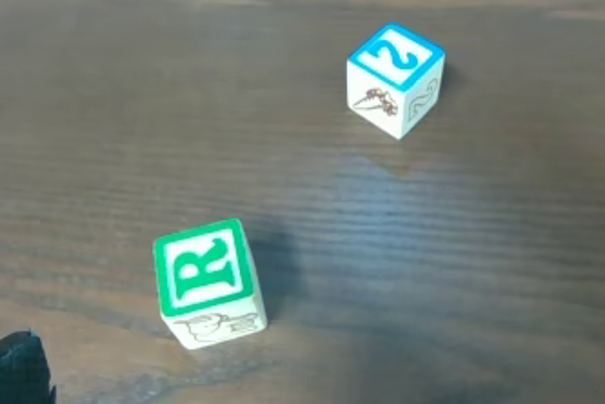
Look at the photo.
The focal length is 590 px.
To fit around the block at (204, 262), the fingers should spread 3.1 cm.
